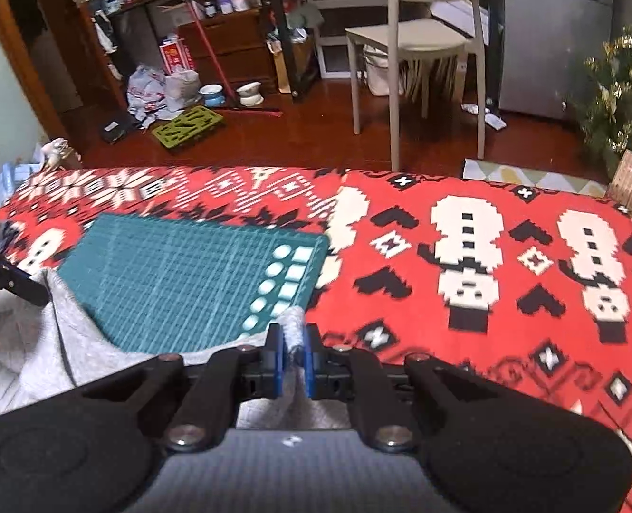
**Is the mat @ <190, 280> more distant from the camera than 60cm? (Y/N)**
N

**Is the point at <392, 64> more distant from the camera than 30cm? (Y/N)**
Y

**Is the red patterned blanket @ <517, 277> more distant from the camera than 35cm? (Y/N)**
N

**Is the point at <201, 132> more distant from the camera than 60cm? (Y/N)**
Y

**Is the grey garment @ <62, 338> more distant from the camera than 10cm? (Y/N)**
Y

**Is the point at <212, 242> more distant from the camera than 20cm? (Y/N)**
Y

